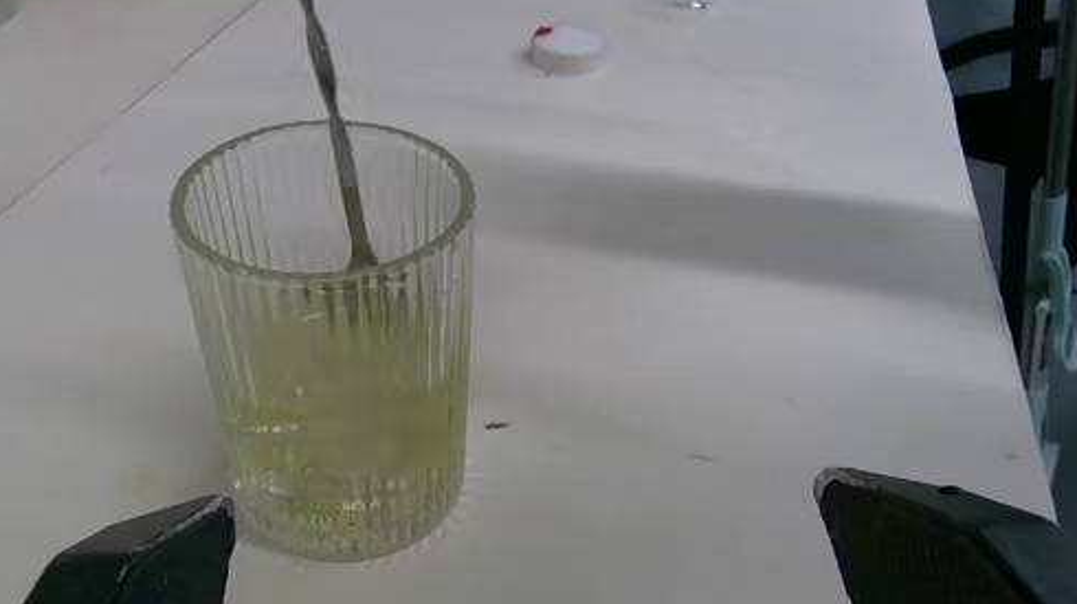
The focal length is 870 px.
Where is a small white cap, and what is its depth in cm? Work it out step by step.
Position in the image: (568, 49)
Endpoints: (528, 49), (603, 49)
Size in pixels = 603 − 528 = 75 px
Real size ≈ 3.9 cm
Depth = focal length × real size ÷ size in pixels = 870 × 3.9 ÷ 75 = 45.2 cm
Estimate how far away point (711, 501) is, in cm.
25.5
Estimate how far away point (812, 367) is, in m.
0.296
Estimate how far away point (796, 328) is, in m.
0.311
